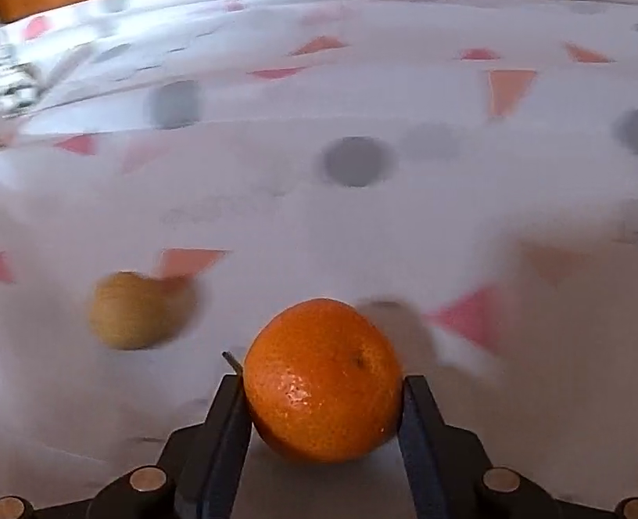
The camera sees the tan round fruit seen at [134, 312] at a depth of 0.138 metres.
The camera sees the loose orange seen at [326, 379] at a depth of 0.099 metres.
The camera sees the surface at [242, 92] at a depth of 0.220 metres.
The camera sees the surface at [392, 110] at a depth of 0.211 metres.
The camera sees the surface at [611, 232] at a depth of 0.157 metres.
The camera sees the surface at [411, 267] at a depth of 0.158 metres.
